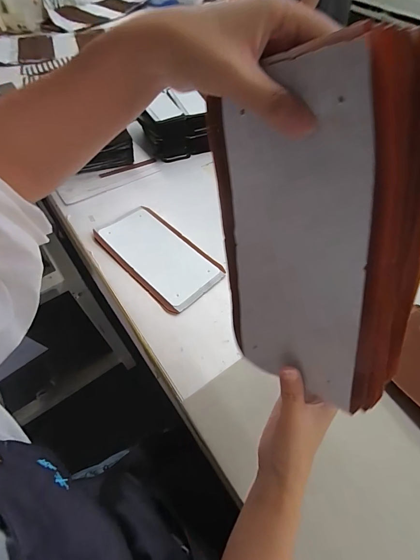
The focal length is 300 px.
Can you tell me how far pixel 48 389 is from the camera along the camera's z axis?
1.013 meters

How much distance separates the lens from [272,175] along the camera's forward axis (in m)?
0.219

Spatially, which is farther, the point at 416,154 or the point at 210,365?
the point at 210,365

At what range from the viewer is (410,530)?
0.392 m

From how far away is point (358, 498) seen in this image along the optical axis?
1.460 ft

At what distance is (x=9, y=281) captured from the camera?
0.304 metres

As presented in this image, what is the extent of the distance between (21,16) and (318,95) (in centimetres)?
155.9

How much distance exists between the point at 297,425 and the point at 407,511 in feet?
0.959

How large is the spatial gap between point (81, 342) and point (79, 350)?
0.031 m

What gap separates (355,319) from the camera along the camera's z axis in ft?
0.693

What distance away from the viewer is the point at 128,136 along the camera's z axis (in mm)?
680

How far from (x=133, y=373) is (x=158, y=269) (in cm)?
71.0

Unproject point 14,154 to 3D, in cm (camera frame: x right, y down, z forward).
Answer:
(-18.0, -11.7, 28.4)

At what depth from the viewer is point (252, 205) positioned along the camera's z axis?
0.240 meters

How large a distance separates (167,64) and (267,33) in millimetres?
67

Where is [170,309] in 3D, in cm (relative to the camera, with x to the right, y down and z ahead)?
(-6.4, 4.7, 50.9)

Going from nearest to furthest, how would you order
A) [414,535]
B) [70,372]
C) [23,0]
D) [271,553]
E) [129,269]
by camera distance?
[271,553] → [414,535] → [129,269] → [70,372] → [23,0]

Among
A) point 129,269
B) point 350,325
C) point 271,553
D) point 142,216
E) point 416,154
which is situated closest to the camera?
point 416,154

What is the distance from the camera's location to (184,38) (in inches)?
7.02

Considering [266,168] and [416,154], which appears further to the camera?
[266,168]

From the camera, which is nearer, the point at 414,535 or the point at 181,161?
the point at 414,535

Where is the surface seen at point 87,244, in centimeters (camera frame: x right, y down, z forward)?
(-23.5, -6.9, 59.2)

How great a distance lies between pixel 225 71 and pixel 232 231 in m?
0.118
